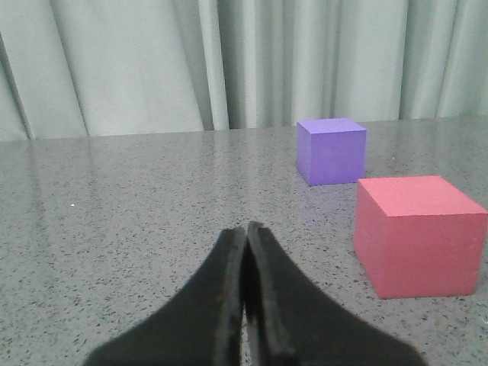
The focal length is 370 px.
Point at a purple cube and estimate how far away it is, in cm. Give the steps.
Location: (331, 145)
Endpoints: (297, 151), (364, 151)
Size in pixels = 364 - 297 = 67 px
Real size ≈ 7.6 cm
Distance = focal length * real size / size in pixels = 370 * 7.6 / 67 = 42.0 cm
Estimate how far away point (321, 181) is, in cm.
41.1
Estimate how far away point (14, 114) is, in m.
0.626
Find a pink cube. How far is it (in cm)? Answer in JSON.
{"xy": [419, 235], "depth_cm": 22.3}
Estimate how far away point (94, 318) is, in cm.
23.3
